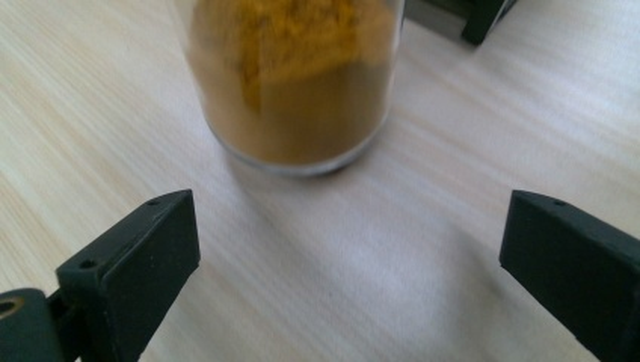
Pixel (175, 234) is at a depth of 8 centimeters.
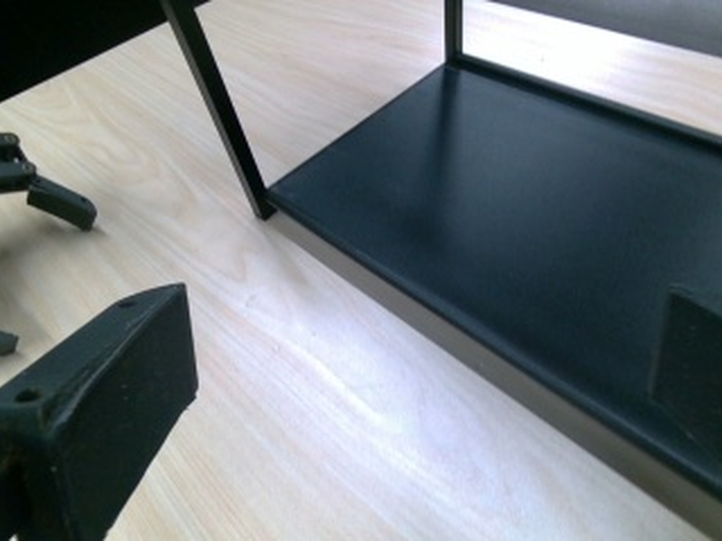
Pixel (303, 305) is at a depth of 26 centimeters.
